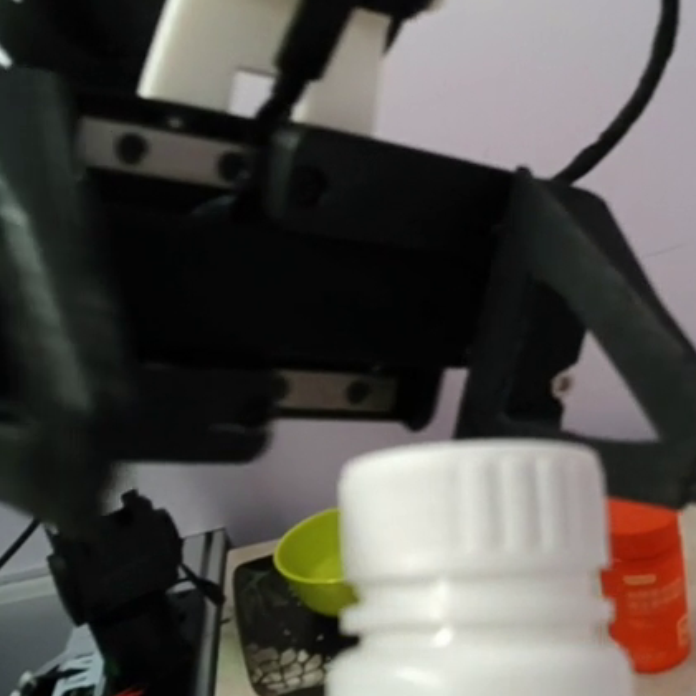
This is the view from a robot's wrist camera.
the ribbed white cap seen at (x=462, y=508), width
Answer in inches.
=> 0.5 inches
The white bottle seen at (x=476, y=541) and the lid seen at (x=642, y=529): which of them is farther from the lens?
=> The lid
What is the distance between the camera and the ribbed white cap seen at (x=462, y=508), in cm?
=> 7.9 centimeters
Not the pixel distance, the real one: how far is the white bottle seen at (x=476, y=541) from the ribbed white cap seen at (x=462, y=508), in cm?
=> 0.3 centimeters
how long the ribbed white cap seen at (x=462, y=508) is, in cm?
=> 2.7 centimeters
